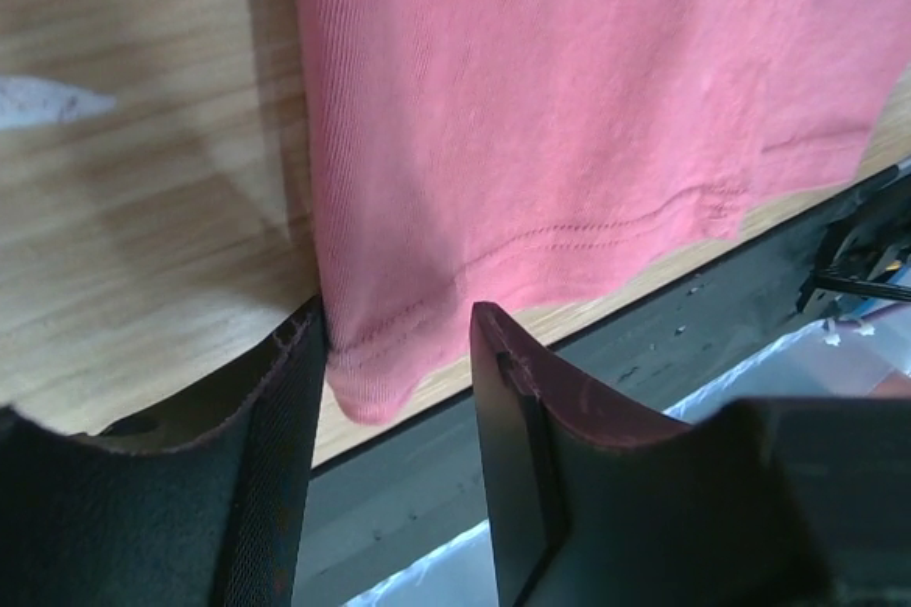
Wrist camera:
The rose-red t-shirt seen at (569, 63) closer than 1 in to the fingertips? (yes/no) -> no
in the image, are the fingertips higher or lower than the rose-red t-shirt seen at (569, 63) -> lower
